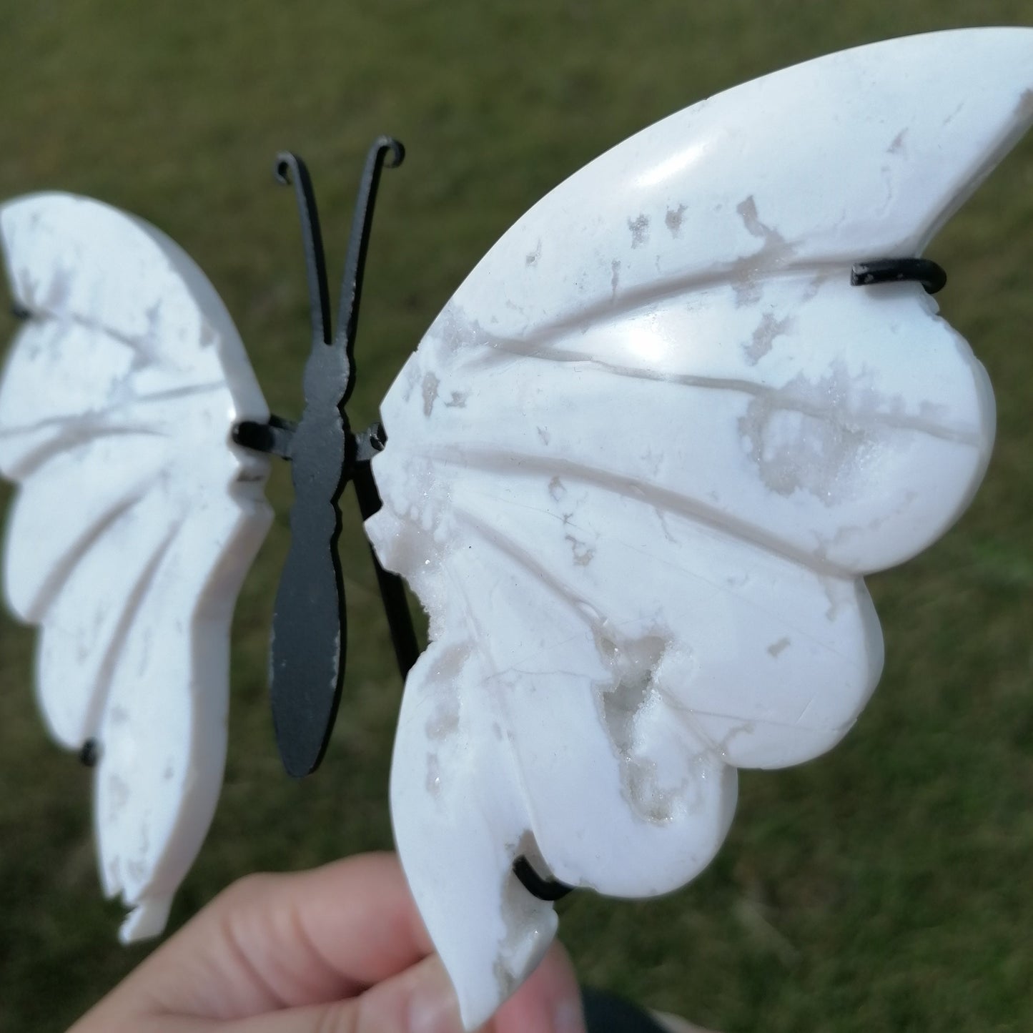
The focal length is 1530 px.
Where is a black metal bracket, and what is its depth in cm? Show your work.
Position in the image: (320, 487)
Endpoints: (299, 777), (382, 136)
Size in the image = sqrt((382 - 299)**2 + (777 - 136)**2) = 646 px
True size ~ 8.3 cm
Depth = focal length * true size / size in the image = 1530 * 8.3 / 646 = 19.7 cm
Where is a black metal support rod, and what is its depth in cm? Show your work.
Position in the image: (389, 580)
Endpoints: (359, 463), (407, 673)
Size in the image = sqrt((407 - 359)**2 + (673 - 463)**2) = 215 px
True size ~ 3.0 cm
Depth = focal length * true size / size in the image = 1530 * 3.0 / 215 = 21.3 cm
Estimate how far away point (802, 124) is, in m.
0.163
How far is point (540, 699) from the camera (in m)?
0.175
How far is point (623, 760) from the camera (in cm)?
17.1
